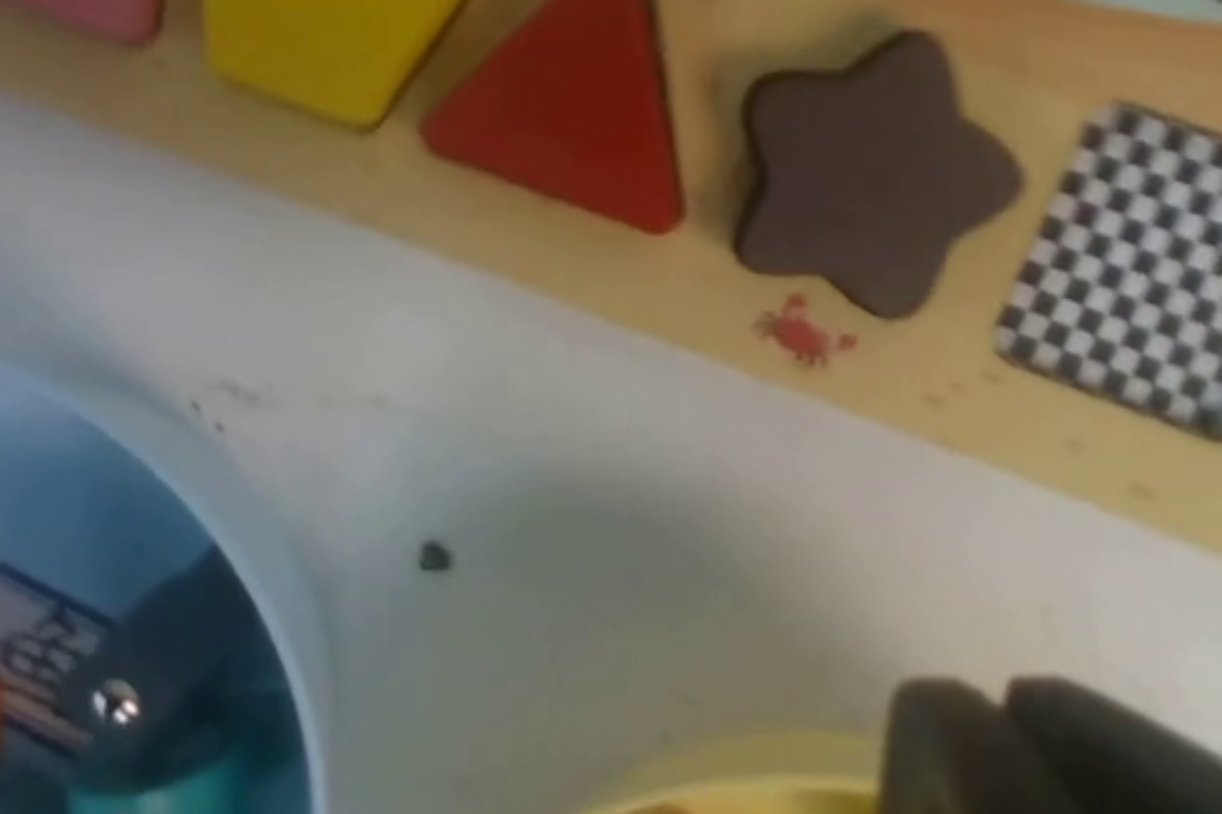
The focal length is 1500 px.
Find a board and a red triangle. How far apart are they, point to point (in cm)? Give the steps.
Board: pixel (1039, 56), depth ≈ 18.6 cm
Red triangle: pixel (563, 115), depth ≈ 19.6 cm
Offset across the image ≈ 5.7 cm
Depth offset = 19.6 − 18.6 = 1.0 cm
Straight-line distance = √(offset across the image² + depth offset²) = √(5.7² + 1.0²) = 5.8 cm
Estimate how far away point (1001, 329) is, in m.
0.193
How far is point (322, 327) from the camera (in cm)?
22.1
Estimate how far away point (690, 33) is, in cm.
19.6
